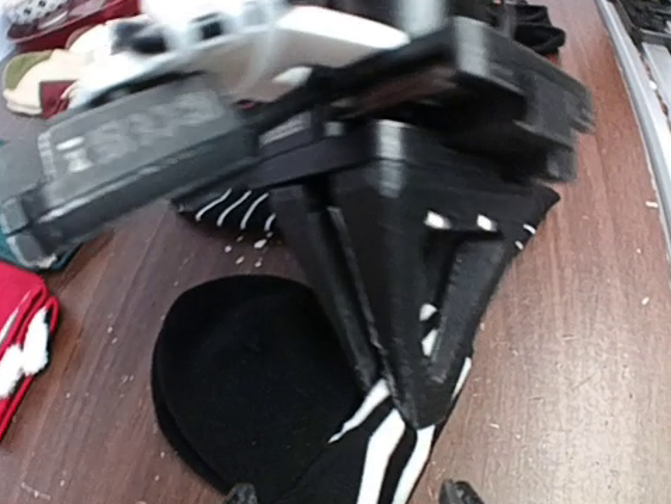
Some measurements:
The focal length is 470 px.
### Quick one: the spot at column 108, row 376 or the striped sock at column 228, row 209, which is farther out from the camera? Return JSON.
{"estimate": "striped sock at column 228, row 209"}

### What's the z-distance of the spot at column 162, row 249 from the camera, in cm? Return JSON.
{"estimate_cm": 22.2}

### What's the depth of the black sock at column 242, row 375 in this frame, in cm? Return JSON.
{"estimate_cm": 16.6}

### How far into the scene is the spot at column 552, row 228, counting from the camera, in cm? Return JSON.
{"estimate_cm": 19.4}

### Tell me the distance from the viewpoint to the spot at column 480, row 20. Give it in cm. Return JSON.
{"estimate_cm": 12.5}

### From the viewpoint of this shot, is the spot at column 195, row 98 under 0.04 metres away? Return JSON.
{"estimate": false}

